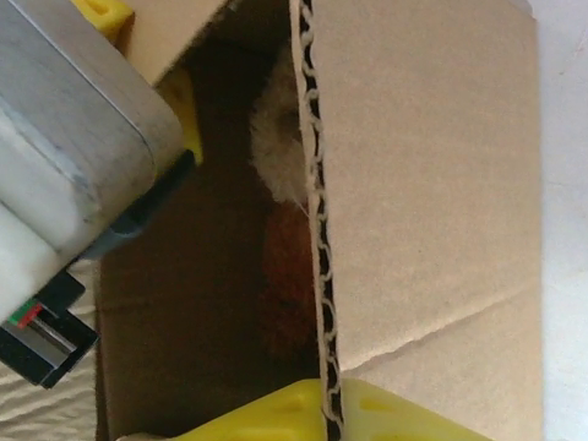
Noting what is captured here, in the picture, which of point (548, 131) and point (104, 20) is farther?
point (548, 131)

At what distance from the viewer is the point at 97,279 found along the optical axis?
19.3 centimetres

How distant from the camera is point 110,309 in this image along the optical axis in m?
0.199

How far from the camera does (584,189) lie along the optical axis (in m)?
0.216

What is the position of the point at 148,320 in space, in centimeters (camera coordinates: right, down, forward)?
(-6.3, 4.3, 21.2)

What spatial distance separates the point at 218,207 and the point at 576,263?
17.3 centimetres

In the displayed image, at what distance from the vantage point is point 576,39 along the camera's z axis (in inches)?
8.45

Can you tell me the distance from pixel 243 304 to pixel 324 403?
0.172 meters

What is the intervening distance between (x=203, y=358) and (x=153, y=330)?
0.029 meters

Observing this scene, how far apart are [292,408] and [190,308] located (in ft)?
0.502

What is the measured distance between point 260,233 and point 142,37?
11.3cm

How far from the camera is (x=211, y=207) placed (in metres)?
0.228

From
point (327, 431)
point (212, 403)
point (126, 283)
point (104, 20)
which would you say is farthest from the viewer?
point (212, 403)

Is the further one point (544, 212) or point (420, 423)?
point (544, 212)

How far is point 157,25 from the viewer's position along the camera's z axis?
0.490 ft

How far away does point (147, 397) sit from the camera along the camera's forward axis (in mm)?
209

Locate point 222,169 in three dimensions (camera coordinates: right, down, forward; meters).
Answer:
(-0.033, -0.023, 0.227)

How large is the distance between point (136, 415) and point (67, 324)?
0.092 metres

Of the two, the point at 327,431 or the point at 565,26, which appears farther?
the point at 565,26

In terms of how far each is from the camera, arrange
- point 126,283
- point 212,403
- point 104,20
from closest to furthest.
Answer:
point 104,20, point 126,283, point 212,403

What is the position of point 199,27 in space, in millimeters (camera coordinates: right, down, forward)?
(-27, -55, 139)

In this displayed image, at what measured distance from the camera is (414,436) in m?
0.070

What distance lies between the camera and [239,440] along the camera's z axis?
0.236 feet
